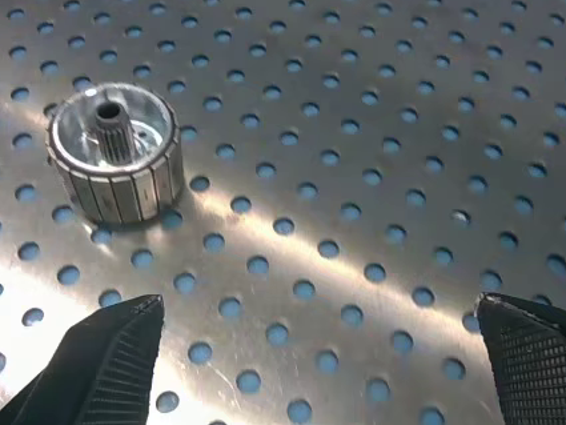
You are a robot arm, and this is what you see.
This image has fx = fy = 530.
<question>Answer this for the image: the surface at (529,352) closer to the camera than the surface at (115,132)?</question>
<answer>Yes</answer>
<question>I'm wondering how far the surface at (35,284) is from the surface at (163,124).</question>
<answer>6.1 cm</answer>
<question>Determine whether the surface at (368,383) is positioned at a distance of less than 8 cm from the camera.</question>
<answer>No</answer>
<question>How far back from the lens is the surface at (163,124)?</question>
<answer>16.1 cm</answer>
<question>Range to the surface at (306,205)?</question>
<answer>17.4 cm</answer>
<question>Checking: how far is the surface at (442,399) from my camera right now?</question>
<answer>14.2 cm</answer>
<question>How far is the surface at (35,284) from where the picture was taken?</question>
<answer>15.3 cm</answer>
